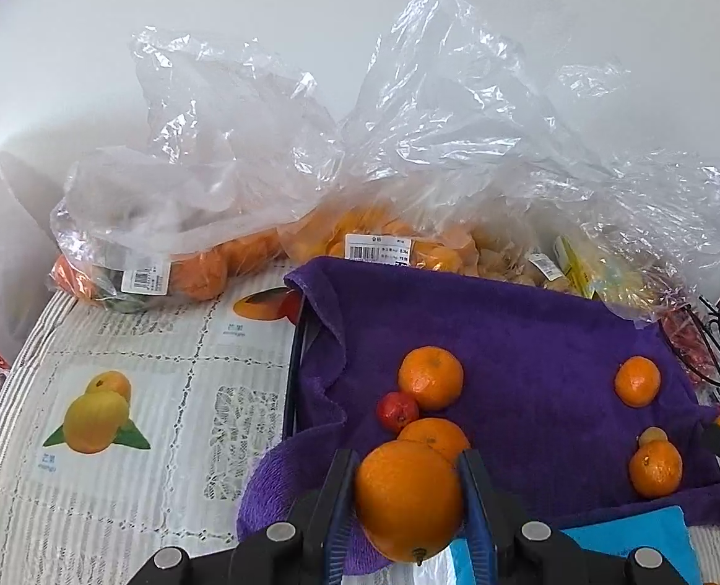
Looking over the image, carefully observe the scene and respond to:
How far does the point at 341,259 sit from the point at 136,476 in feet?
0.685

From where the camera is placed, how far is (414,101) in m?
0.178

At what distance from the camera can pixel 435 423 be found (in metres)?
0.191

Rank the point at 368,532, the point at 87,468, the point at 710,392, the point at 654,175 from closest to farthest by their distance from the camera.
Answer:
the point at 368,532 < the point at 87,468 < the point at 654,175 < the point at 710,392

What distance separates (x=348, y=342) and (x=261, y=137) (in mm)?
152

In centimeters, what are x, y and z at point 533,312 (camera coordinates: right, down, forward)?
(15.3, 1.4, 31.4)

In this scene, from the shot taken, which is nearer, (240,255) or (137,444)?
(137,444)

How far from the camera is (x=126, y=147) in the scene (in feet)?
0.597

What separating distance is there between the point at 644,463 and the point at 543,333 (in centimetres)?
15.1

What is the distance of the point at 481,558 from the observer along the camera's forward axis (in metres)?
0.065

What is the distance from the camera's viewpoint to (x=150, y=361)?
0.241 metres

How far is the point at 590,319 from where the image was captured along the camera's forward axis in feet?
1.027

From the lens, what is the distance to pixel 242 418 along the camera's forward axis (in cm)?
21.7

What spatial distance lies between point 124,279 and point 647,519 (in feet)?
1.179

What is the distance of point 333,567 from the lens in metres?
0.064

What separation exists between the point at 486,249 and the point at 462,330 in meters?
0.073

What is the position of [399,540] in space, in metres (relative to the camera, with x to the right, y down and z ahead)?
(0.009, 0.063, 0.083)

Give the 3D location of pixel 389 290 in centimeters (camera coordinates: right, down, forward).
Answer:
(2.3, -0.1, 29.8)

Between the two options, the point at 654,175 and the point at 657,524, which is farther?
the point at 654,175

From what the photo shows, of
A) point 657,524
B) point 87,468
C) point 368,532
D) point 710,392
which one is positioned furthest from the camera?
point 710,392

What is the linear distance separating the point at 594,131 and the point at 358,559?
0.320 m

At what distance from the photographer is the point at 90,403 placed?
0.207 m

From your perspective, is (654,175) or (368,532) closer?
(368,532)
